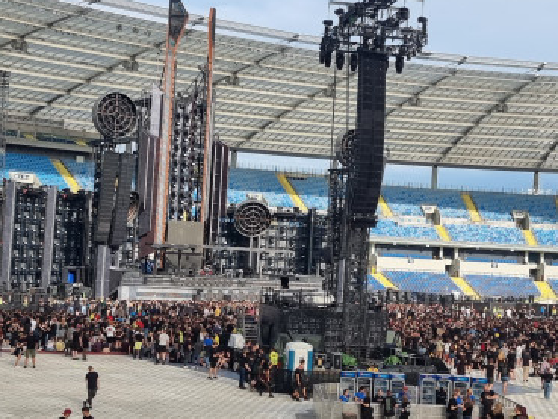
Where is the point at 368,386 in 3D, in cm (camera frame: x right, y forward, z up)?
(206, 2440, -407)

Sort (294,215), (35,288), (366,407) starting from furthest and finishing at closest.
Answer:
(294,215) → (35,288) → (366,407)

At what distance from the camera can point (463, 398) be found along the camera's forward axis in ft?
77.2

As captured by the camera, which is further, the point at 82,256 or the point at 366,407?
the point at 82,256

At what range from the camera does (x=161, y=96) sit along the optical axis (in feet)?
199

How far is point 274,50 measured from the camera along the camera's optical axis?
6663cm

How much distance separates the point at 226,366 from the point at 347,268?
6159 mm

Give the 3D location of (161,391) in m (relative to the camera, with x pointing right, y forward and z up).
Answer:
(-3.13, 28.51, -4.84)

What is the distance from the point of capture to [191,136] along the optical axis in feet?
208

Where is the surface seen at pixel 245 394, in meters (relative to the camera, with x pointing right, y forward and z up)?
(-0.88, 28.74, -4.98)

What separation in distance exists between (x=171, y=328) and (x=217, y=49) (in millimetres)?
29924

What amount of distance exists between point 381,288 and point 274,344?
40.5m

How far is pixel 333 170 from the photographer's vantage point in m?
51.9

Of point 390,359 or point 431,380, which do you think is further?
point 390,359

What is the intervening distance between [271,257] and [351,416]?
4277cm

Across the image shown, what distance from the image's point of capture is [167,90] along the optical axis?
63.1 meters

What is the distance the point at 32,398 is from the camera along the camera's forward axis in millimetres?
25681

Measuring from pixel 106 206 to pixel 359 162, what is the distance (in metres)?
26.1

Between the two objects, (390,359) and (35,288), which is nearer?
(390,359)

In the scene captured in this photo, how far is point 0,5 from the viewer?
2200 inches

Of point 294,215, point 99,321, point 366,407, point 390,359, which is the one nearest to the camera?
point 366,407

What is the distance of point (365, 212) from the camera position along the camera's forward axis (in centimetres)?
3128

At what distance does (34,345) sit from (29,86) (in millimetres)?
42101
